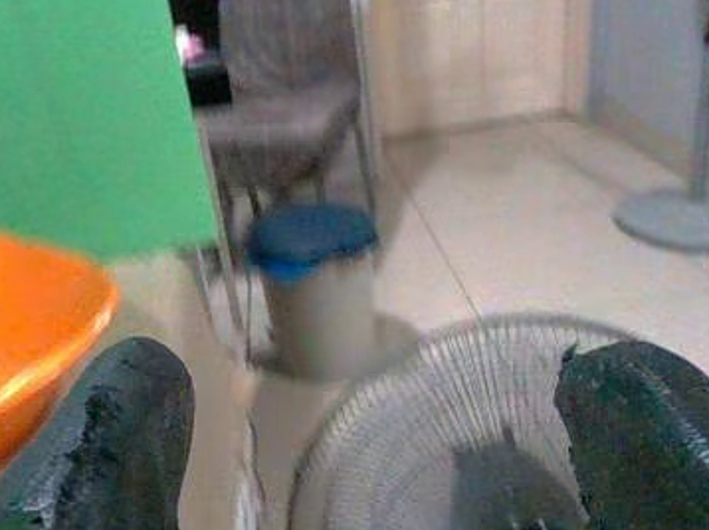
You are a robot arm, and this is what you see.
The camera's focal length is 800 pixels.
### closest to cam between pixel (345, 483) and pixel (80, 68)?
pixel (80, 68)

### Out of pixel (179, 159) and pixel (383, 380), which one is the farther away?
pixel (383, 380)

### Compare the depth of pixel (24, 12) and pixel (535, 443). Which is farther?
pixel (535, 443)

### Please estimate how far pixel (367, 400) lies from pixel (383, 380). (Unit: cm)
around 2.5 centimetres

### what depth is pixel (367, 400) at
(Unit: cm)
around 76.9 centimetres

